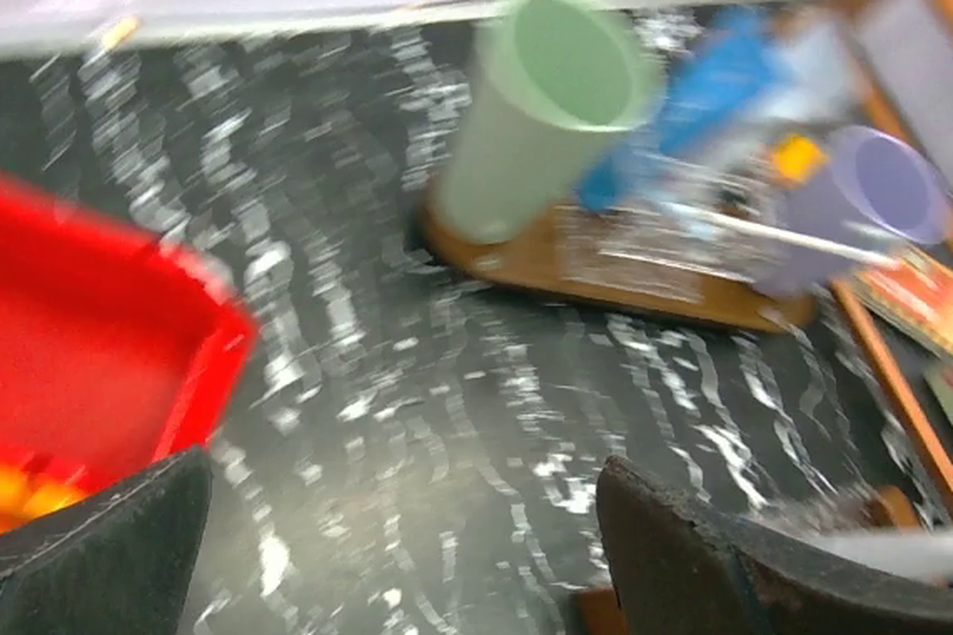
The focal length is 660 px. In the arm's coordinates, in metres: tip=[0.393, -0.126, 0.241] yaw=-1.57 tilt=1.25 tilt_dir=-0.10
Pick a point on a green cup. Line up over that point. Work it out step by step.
Green cup: at (564, 81)
Spot straight below the gripper: (278, 560)
Offset right in the picture ≈ 0.120 m
Offset up in the picture ≈ 0.247 m
Picture right, in the arm's axes = (cos(yaw), sin(yaw)) = (cos(-1.57), sin(-1.57)) = (0.001, -1.000)
Picture up, in the arm's axes = (-sin(yaw), cos(yaw)) = (1.000, 0.001)
Move = offset right · picture right + offset up · picture up = 0.120 · (0.001, -1.000) + 0.247 · (1.000, 0.001) = (0.247, -0.120) m
New position = tip + move = (0.393, -0.126) + (0.247, -0.120) = (0.640, -0.246) m
Length of the move = √(0.247² + (-0.120)²) = 0.275 m
Lined up before the move (within 0.02 m)? 0.275 ≥ 0.02, so no
